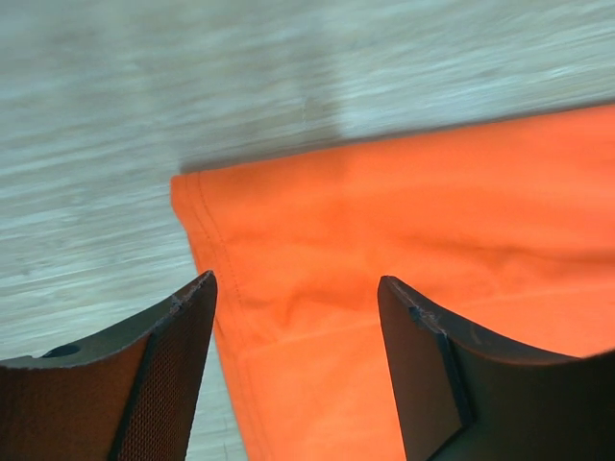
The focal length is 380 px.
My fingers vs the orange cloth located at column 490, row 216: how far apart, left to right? My estimate is 11.1 centimeters right.
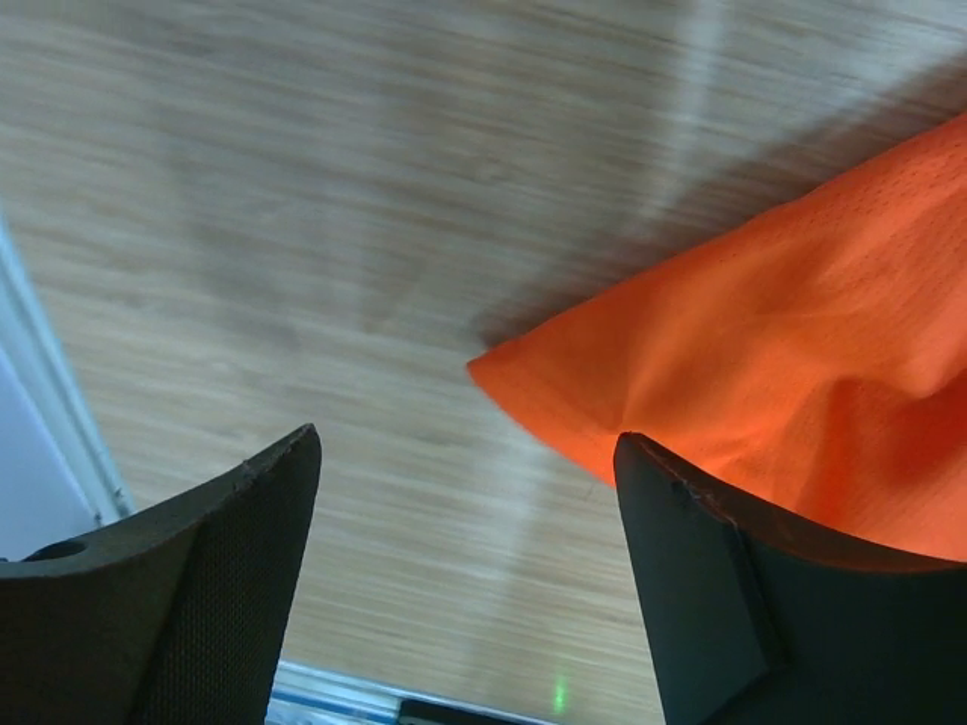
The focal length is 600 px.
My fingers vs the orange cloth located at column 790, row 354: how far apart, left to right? My estimate is 7.2 centimeters right.
